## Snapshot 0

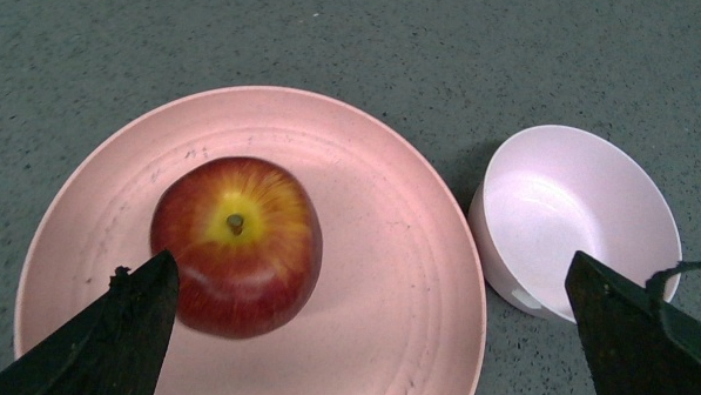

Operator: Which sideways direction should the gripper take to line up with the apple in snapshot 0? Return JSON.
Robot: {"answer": "left"}
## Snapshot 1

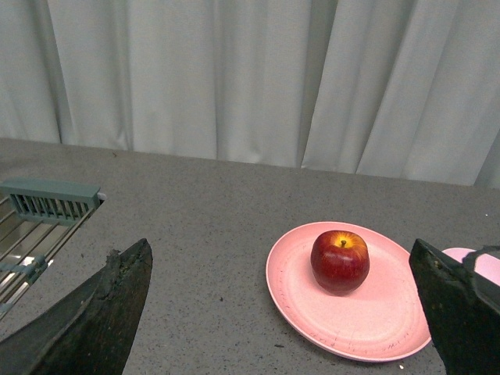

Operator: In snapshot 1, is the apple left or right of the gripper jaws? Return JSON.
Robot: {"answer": "right"}
